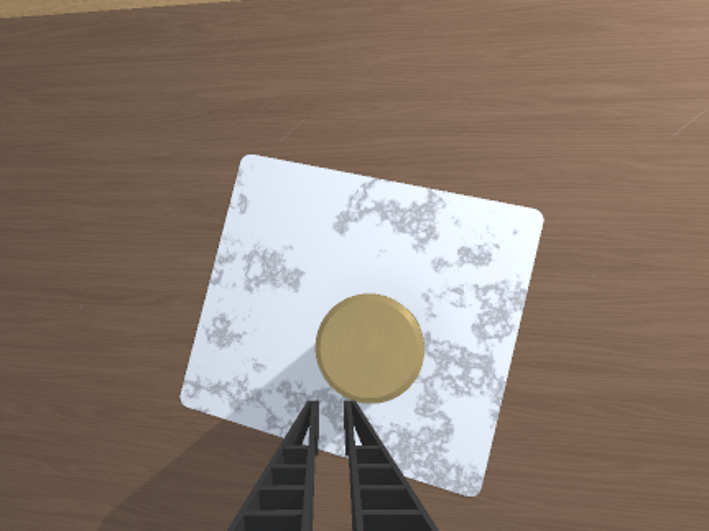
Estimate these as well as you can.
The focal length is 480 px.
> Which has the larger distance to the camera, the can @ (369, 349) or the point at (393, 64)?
point at (393, 64)
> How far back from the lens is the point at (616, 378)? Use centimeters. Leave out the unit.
38.0
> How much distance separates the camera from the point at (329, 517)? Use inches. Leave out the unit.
15.5
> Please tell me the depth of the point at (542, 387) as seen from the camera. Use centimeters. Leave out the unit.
38.6
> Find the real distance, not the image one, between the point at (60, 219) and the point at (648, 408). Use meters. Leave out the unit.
0.543
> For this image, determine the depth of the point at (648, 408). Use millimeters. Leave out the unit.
375
